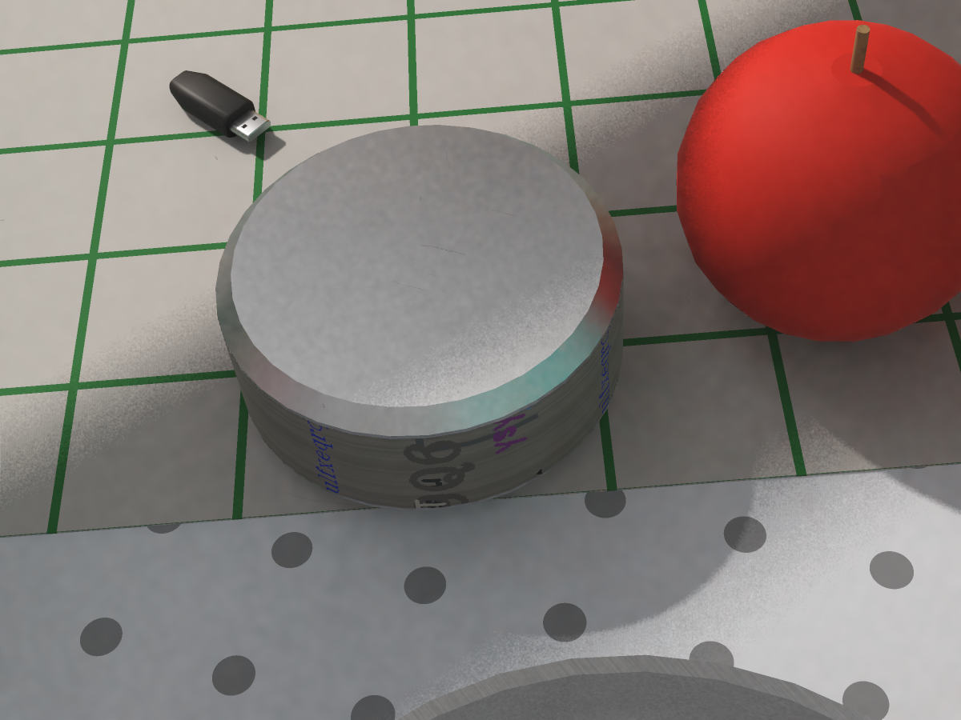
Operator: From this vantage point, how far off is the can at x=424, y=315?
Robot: Approx. 11.8 inches
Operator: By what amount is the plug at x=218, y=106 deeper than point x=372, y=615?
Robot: Approx. 3.2 inches
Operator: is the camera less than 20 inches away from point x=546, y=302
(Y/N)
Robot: Y
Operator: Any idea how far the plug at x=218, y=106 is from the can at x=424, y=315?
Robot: Approx. 4.5 inches
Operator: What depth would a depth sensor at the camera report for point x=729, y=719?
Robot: Approx. 9.8 inches
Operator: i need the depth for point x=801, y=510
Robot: Approx. 12.1 inches
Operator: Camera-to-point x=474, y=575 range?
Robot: Approx. 11.9 inches
